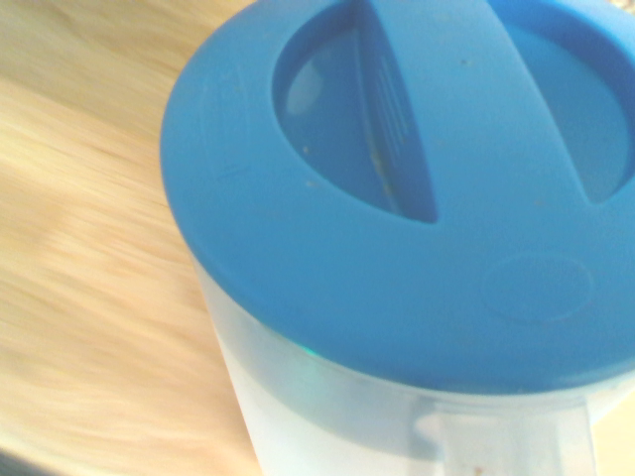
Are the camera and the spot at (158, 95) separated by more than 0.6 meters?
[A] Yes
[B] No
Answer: [B] No
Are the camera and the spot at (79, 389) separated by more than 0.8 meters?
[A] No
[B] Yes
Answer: [A] No
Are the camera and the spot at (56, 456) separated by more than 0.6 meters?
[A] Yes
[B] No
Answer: [B] No
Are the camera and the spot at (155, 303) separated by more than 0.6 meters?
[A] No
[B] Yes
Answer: [A] No
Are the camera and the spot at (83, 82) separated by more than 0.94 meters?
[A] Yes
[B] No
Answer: [B] No
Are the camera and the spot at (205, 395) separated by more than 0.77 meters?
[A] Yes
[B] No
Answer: [B] No
